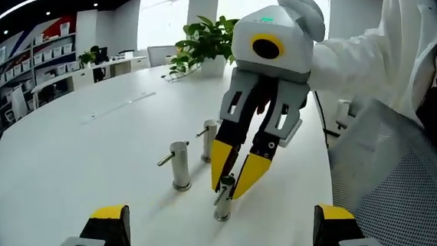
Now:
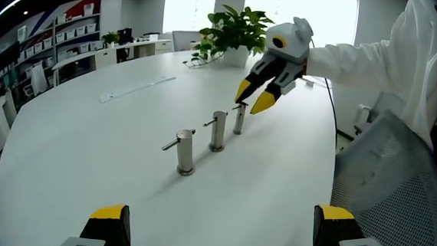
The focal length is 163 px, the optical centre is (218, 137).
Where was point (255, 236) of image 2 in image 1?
[266, 241]
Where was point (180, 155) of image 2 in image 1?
[176, 170]
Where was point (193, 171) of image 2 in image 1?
[190, 185]
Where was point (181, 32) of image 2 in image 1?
[156, 47]
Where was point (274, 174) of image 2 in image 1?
[271, 177]
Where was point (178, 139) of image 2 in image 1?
[172, 152]
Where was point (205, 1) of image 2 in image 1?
[178, 15]
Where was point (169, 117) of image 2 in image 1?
[155, 133]
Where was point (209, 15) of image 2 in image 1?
[184, 27]
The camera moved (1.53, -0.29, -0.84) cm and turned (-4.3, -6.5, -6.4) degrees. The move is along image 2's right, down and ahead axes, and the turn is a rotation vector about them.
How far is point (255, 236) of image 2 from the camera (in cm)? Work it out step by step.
Match in image 1: (266, 241)
Lens distortion: too large to triangulate
Depth ≈ 15.9 cm
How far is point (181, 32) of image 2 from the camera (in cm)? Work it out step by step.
Match in image 1: (156, 47)
Lens distortion: too large to triangulate
Depth ≈ 143.6 cm
